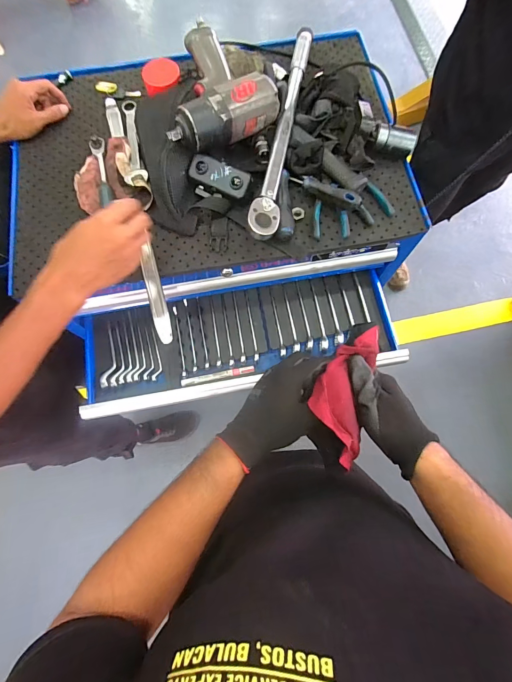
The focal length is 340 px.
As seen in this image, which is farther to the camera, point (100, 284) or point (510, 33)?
point (510, 33)

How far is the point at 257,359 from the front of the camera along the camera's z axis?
0.66 m

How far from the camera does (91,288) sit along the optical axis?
16.64 inches

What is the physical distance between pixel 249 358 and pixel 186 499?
1.115 feet

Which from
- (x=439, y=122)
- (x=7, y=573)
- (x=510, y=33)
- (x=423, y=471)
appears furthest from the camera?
(x=7, y=573)

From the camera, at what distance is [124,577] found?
31.2 centimetres

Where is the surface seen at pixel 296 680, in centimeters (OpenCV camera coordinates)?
(2.1, 17.6, 17.6)

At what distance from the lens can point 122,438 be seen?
3.331 feet

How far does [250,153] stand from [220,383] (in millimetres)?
433

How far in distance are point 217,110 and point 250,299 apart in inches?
12.68

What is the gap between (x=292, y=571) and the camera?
0.835 feet

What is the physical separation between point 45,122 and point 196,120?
0.34 metres

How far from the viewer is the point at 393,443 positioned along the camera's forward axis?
36.3 centimetres

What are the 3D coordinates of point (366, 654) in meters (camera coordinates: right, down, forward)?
(0.063, 0.178, 0.193)

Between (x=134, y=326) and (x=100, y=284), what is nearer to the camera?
(x=100, y=284)

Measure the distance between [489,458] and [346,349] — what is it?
1.48m

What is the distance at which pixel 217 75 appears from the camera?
0.55 meters

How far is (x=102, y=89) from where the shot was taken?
656mm

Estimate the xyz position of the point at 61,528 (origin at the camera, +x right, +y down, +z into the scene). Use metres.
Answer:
(-0.822, 0.797, 1.438)

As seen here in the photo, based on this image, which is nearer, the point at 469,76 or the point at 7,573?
the point at 469,76

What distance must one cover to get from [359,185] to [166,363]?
0.46 metres

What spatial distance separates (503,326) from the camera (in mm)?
1398

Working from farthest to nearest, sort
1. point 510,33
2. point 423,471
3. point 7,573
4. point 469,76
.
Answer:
1. point 7,573
2. point 469,76
3. point 510,33
4. point 423,471
